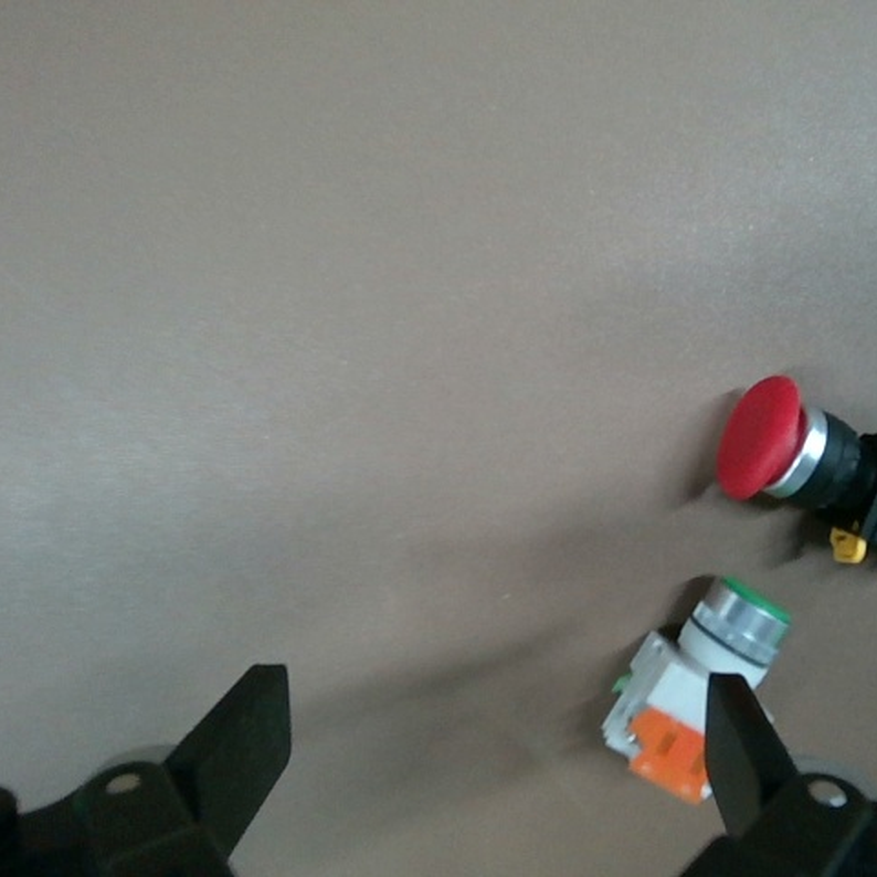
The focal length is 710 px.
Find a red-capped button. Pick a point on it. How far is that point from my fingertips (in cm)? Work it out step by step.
Where the fingertips would meet: pixel (498, 714), depth ≈ 16.4 cm
Red-capped button: pixel (762, 439), depth ≈ 19.7 cm
Ahead = object depth − fingertip depth = 19.7 − 16.4 = 3.3 cm
Right of the fingertips ≈ 7.2 cm
Down from the fingertips ≈ -6.4 cm
Straight-line distance = √(ahead² + right² + down²) = √(3.3² + 7.2² + (-6.4)²) = 10.2 cm
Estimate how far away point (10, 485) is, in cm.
21.9
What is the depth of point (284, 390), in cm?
22.0
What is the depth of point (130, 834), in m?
0.09
